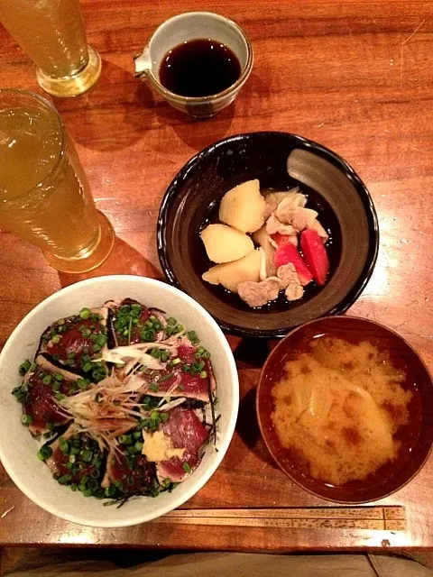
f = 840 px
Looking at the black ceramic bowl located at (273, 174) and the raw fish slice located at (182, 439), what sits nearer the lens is the raw fish slice.
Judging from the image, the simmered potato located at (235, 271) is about 4 cm long.
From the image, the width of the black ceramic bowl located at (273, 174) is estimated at 16 cm.
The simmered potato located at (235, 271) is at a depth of 60 cm.
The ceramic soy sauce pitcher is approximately 8 cm in width.
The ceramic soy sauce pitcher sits 64 cm from the camera.
